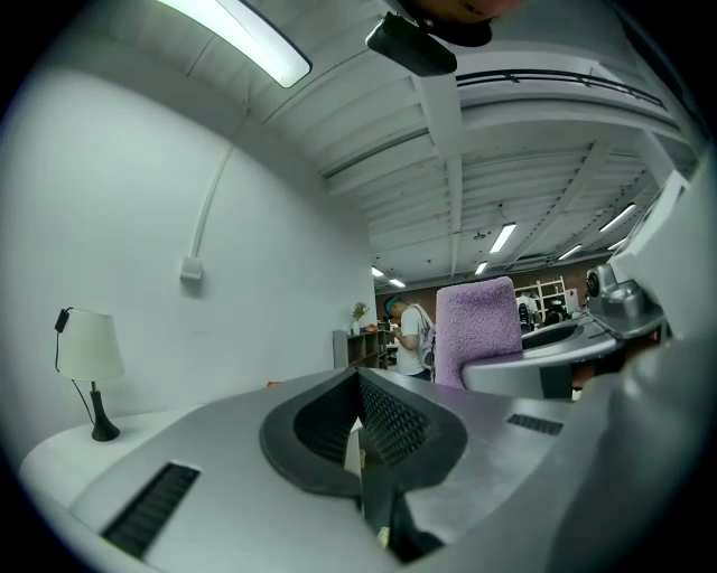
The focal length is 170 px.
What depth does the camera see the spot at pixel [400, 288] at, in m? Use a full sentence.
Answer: The distance from the camera to the spot at pixel [400, 288] comes out to 4.87 meters.
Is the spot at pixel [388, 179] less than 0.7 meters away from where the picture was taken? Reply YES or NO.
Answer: NO
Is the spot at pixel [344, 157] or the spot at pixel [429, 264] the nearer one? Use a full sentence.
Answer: Between the spot at pixel [344, 157] and the spot at pixel [429, 264], the lens is nearest to the spot at pixel [344, 157].
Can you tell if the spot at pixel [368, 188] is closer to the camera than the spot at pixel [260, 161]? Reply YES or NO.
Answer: NO
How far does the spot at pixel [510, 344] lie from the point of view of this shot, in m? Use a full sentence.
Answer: Looking through the camera, the spot at pixel [510, 344] is about 0.09 meters away.
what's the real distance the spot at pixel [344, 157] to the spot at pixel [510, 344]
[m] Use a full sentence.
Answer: distance from the spot at pixel [344, 157] to the spot at pixel [510, 344] is roughly 1.77 meters
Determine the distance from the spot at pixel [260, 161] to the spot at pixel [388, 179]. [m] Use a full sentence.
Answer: Measured in 3D, the distance from the spot at pixel [260, 161] to the spot at pixel [388, 179] is 1.32 meters.
